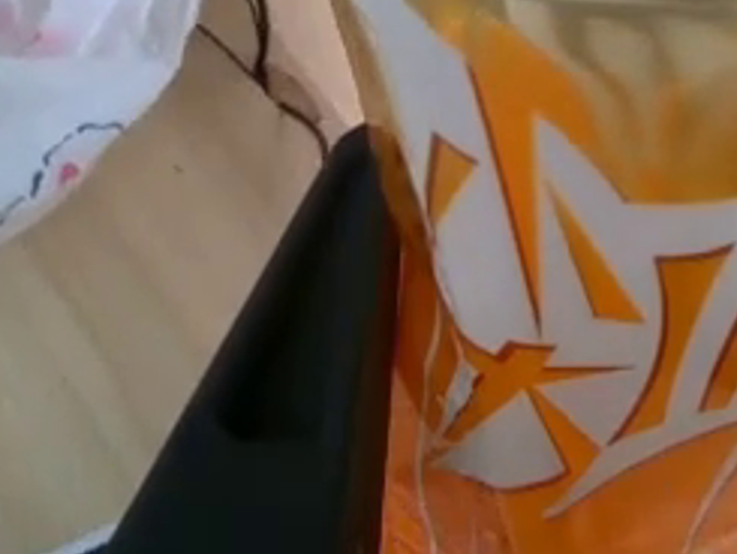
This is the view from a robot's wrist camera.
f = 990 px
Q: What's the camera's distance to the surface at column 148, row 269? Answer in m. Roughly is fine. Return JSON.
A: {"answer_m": 0.39}
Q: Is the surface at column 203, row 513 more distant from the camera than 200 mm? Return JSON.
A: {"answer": false}
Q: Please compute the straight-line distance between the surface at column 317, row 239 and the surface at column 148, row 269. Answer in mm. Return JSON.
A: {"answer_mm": 300}
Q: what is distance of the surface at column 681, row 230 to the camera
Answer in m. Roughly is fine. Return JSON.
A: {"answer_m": 0.08}
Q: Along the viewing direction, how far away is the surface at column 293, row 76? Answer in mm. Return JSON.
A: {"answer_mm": 584}
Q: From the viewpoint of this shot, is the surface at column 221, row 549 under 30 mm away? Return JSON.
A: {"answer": false}
